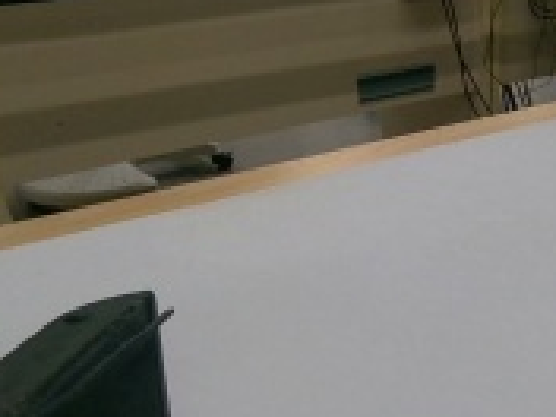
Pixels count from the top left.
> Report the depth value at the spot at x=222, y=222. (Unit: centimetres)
~43.2cm
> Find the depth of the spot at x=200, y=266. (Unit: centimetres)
~37.9cm
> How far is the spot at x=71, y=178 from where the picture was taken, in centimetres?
~159.9cm
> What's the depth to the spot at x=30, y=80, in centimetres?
~141.4cm
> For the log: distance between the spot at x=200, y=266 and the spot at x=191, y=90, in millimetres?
~1179mm
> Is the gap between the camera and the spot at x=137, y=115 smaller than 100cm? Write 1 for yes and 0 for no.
0
